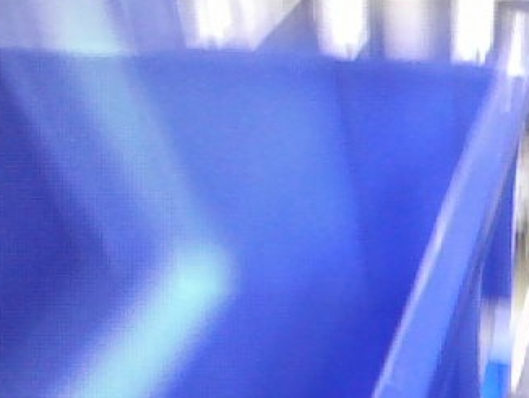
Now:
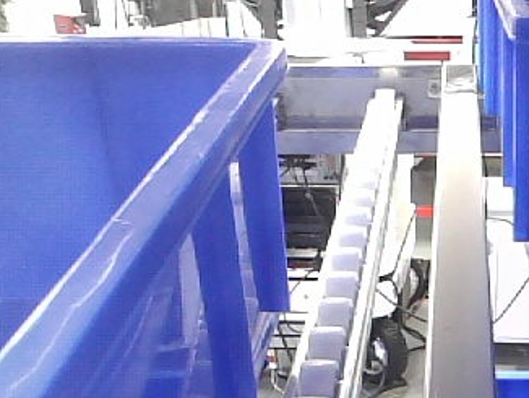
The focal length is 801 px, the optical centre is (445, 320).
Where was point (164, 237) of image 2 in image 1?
[440, 374]
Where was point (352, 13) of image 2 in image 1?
out of view
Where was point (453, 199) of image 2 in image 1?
out of view
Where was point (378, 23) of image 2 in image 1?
out of view
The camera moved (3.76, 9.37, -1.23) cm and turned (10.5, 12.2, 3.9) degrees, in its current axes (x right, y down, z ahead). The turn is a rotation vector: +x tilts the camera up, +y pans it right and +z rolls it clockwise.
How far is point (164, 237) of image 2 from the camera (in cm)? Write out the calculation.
Same point in image 1: (440, 374)
Lens distortion: small
Without the rotation = (440, 374) rotated by (-10.5, -12.2, -3.9) degrees = (273, 535)
Disparity in y = 535 − 237 = 298 px
Pixels from centre = 535 − 320 = 215 px
Depth = (focal length × move down − pixels from centre × move ahead) / disparity = (801 × 9.37 − 215 × (-1.23)) / 298 = (7505.37 − (-264.45)) / 298 = 7769.82 / 298 = 26.1 cm
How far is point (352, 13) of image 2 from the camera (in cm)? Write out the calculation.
Same point in image 1: out of view, so can't triangulate
Estimated depth ≈ 203.8 cm
